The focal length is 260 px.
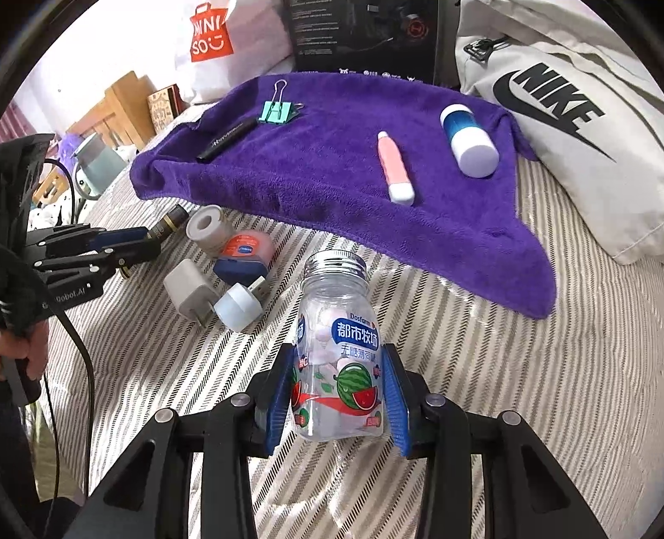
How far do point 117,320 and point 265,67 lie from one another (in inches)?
15.26

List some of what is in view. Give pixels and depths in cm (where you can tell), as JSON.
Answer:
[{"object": "tape roll", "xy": [208, 227], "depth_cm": 15.5}, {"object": "orange-lidded tin", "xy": [244, 259], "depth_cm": 15.1}, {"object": "clear mint bottle", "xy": [339, 356]}, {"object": "small round plug", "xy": [240, 303], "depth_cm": 13.6}, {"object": "white charger cube", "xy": [189, 291], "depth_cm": 13.8}]

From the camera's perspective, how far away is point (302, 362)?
3.64 inches

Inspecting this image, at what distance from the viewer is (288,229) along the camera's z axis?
0.594ft

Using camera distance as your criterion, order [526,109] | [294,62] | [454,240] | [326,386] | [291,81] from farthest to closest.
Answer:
[294,62], [291,81], [526,109], [454,240], [326,386]

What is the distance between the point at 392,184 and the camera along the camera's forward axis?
171 millimetres

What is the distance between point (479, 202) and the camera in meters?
0.168

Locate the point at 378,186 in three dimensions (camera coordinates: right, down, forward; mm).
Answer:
(34, -62, 186)

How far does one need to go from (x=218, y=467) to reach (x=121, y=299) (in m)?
0.208

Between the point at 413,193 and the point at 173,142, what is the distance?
25.7 centimetres

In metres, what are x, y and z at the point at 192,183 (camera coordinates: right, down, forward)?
(-0.120, -0.075, 0.193)

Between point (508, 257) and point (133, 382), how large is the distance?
253 millimetres

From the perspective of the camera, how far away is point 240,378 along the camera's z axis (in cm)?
13.3

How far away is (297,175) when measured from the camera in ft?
0.667

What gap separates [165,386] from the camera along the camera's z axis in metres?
0.133

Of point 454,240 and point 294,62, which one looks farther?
point 294,62

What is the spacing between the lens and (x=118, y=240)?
0.510 feet

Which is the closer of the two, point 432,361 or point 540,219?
point 432,361
